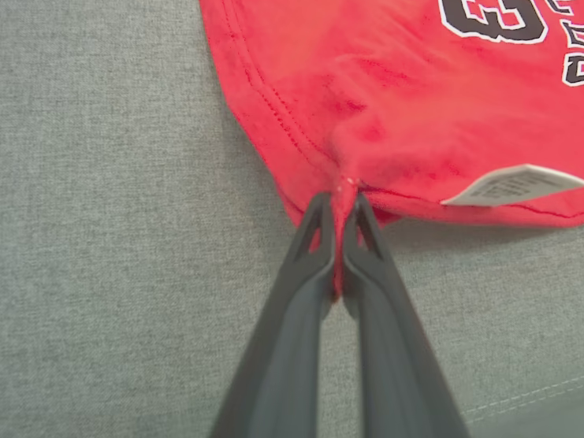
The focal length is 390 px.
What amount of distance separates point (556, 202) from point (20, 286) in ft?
0.817

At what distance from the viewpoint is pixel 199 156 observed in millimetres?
176

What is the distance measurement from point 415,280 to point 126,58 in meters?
0.175

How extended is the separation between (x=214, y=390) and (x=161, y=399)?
2.1 cm

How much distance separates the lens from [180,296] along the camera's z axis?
166 mm

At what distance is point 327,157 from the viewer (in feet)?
0.526

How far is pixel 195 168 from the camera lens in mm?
175

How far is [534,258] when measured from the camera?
19.8 centimetres

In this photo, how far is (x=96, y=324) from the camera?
0.159 m

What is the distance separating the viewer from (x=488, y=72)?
8.34 inches

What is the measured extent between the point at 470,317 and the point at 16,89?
0.236m

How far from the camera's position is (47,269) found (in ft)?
0.519

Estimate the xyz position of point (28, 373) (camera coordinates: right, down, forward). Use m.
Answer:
(-0.098, 0.058, 0.152)

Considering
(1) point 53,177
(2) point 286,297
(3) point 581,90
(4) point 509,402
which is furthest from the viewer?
(3) point 581,90

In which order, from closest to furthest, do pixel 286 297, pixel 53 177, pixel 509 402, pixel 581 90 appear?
pixel 286 297
pixel 53 177
pixel 509 402
pixel 581 90

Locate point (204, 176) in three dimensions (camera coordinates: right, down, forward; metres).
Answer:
(-0.039, -0.019, 0.175)

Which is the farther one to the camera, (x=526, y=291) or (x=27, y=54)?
(x=526, y=291)

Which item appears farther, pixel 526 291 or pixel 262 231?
pixel 526 291

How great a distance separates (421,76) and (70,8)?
18.2cm

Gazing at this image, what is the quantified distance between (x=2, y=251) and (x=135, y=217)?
5.0cm

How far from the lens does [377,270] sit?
0.079 metres

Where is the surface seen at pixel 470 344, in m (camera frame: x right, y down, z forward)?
(0.088, 0.062, 0.188)

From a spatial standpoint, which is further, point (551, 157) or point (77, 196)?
point (551, 157)
